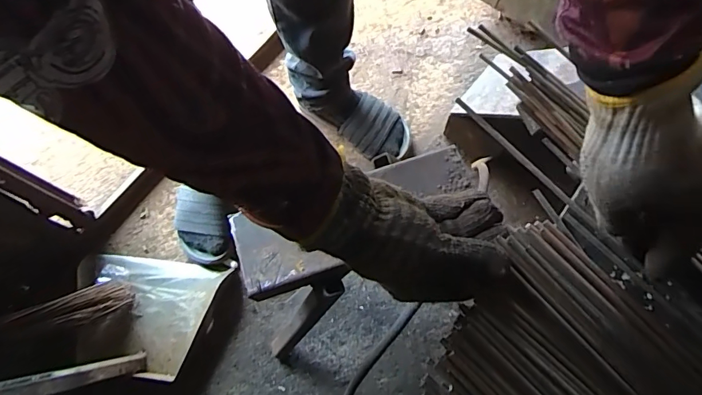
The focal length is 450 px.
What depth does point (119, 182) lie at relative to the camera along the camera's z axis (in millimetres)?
841

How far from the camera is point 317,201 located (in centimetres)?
30.9

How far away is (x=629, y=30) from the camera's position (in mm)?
252

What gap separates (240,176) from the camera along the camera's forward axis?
28.3 cm

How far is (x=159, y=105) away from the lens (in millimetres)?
240

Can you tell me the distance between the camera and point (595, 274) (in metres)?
0.366

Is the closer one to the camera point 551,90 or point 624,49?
point 624,49

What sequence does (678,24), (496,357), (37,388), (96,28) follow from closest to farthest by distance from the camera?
(96,28) < (678,24) < (496,357) < (37,388)

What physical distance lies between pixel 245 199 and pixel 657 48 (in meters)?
0.256

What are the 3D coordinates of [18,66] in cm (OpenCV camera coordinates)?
(-15.4, -6.1, 20.9)

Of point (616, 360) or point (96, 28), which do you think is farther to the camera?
point (616, 360)

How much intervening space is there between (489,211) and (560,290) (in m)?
0.084

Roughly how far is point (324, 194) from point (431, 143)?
1.949ft

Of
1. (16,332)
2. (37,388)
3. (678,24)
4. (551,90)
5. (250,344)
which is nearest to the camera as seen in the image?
(678,24)

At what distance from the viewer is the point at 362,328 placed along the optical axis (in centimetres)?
76.0

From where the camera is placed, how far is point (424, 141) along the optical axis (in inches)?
34.26

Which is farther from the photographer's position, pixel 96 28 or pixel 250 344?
pixel 250 344

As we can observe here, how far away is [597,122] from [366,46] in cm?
70.5

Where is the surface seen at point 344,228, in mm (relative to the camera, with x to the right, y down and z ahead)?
(-5, 22, 329)

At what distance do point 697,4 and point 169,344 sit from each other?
2.559 feet

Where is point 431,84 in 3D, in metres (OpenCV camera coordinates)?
(0.161, -0.227, 0.906)

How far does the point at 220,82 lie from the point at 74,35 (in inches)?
2.90

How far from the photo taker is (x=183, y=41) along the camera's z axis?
24.8cm
